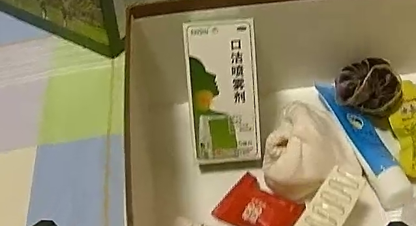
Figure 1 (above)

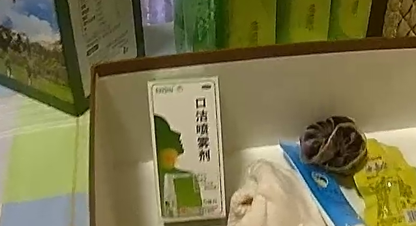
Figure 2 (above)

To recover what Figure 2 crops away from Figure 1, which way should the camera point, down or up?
down
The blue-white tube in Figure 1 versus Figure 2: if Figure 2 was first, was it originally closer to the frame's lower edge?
yes
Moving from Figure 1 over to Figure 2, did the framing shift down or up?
up
